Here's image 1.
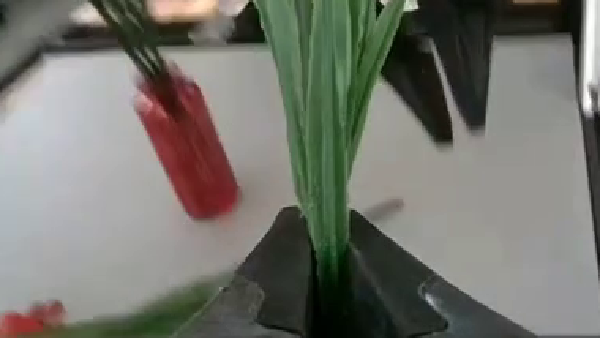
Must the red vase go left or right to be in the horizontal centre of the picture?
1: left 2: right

2

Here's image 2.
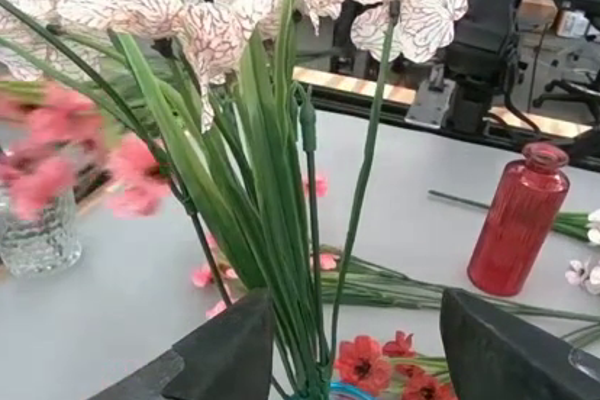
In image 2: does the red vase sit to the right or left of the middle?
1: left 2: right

2

